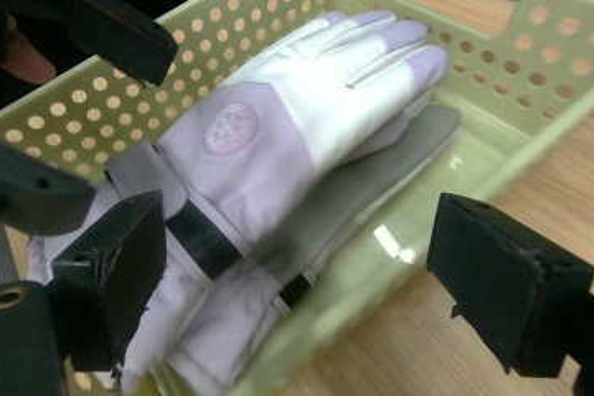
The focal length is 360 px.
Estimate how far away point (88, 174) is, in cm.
25.5
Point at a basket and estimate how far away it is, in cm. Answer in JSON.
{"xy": [528, 80], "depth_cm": 20.4}
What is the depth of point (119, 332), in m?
0.070
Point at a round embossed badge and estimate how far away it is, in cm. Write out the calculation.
Position in the image: (231, 129)
Edges: (209, 151), (251, 109)
Apparent size = sqrt((251 - 209)^2 + (151 - 109)^2) = 59 px
True size: about 2.9 cm
Depth = focal length * true size / apparent size = 360 * 2.9 / 59 = 17.7 cm
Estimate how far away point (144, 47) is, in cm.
14.8
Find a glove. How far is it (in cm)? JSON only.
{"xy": [314, 94], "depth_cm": 17.6}
